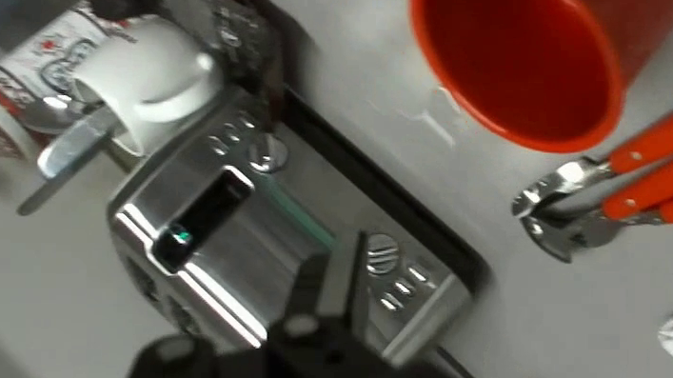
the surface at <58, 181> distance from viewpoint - 64.4 cm
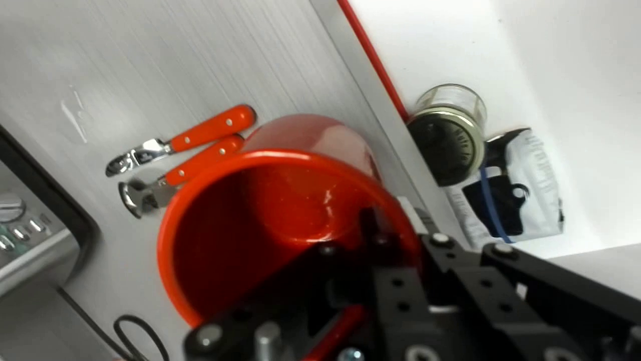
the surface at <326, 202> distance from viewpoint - 20.5 cm
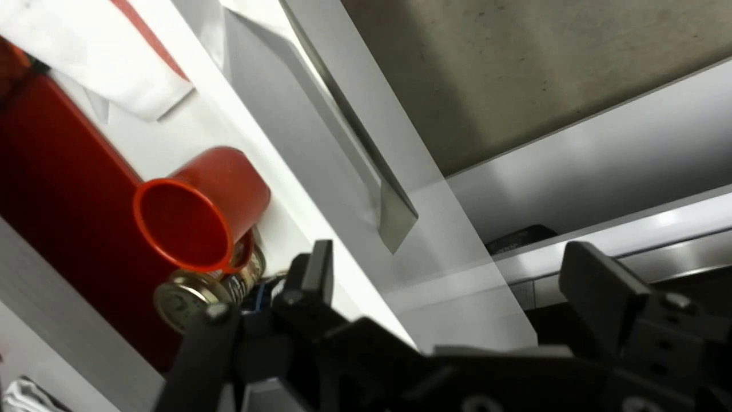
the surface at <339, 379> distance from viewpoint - 9.4 cm
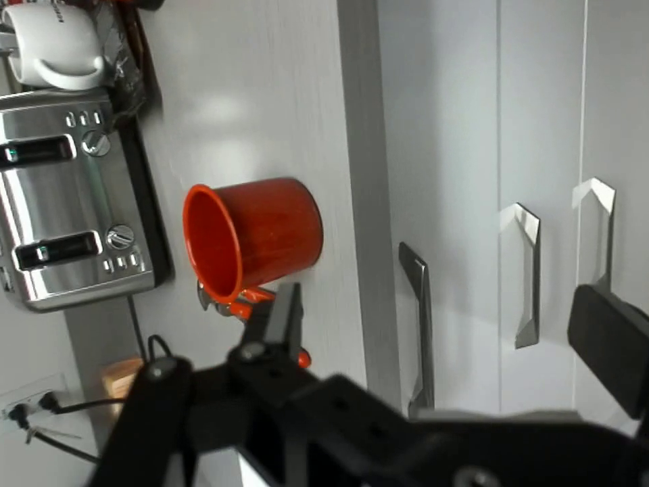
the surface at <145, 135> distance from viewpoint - 66.7 cm
